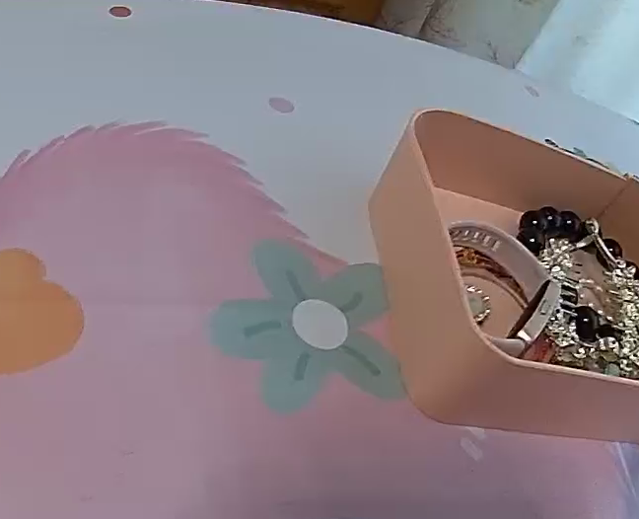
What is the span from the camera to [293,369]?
0.204 meters

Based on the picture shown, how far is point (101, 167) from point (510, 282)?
18.1cm

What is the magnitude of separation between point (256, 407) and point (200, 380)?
0.066 feet

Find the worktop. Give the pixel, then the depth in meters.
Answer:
[93,453], 0.161 meters

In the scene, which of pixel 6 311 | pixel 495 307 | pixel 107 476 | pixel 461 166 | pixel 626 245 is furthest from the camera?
pixel 626 245

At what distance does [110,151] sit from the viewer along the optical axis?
243mm

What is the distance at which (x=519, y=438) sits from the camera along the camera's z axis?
0.223 meters

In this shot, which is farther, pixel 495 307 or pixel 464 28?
pixel 464 28

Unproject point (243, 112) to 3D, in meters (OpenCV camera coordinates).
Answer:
(-0.034, -0.072, 0.288)

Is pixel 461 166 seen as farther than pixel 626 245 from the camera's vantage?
No

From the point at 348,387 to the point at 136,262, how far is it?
0.086m

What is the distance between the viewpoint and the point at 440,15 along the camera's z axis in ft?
2.435

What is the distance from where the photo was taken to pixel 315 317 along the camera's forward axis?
0.222 m

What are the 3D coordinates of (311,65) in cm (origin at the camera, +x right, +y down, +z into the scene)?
(0.0, -11.2, 33.9)

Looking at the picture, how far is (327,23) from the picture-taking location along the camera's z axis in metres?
0.385

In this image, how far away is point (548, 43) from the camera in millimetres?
558

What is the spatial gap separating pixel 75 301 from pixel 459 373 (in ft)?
0.423

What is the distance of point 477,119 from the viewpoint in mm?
267
